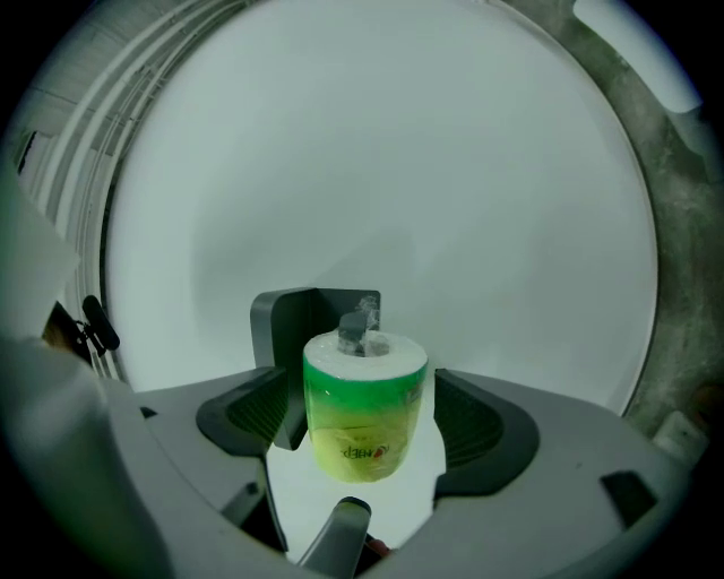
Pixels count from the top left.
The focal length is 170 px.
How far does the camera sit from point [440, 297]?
about 18.2 cm
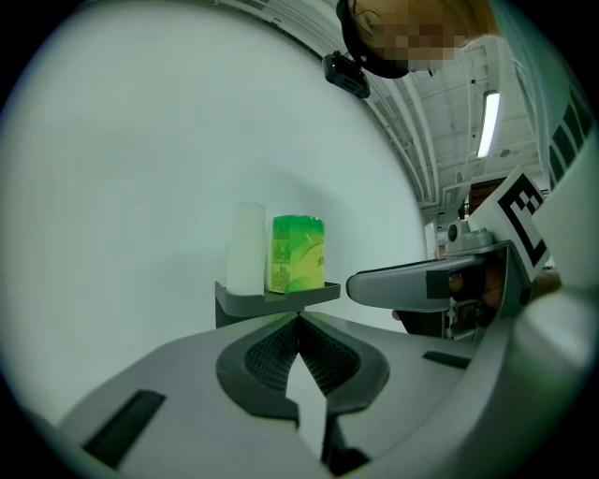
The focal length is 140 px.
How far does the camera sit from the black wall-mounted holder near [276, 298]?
about 14.2 cm
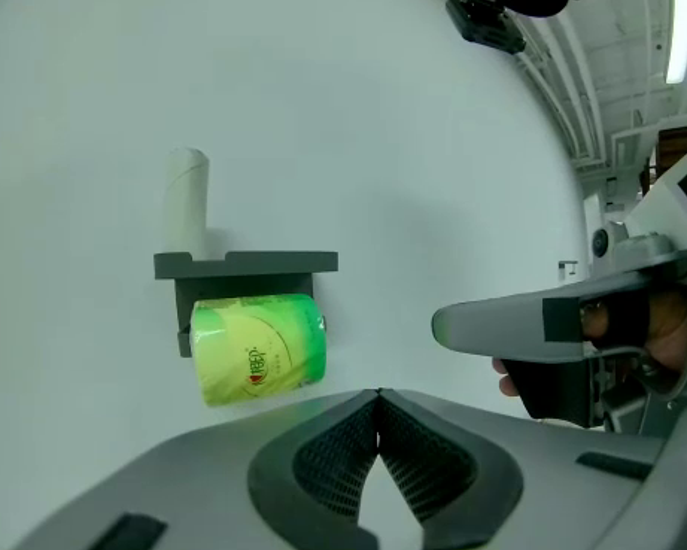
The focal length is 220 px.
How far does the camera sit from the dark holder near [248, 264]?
about 18.7 cm
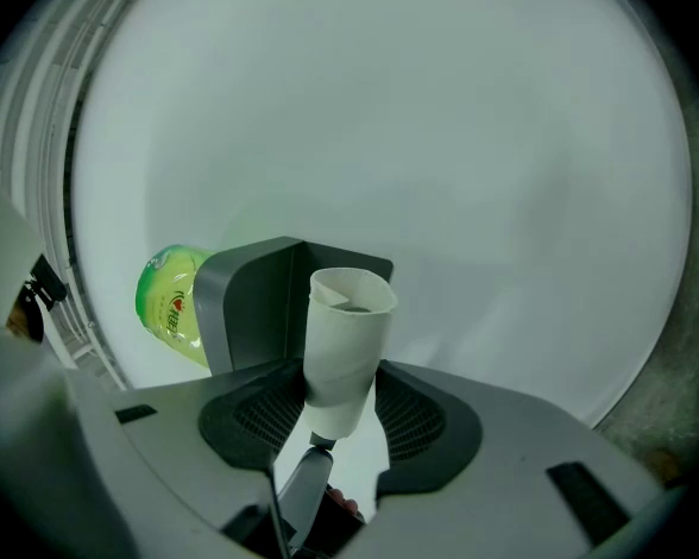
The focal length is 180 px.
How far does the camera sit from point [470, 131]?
about 9.5 cm
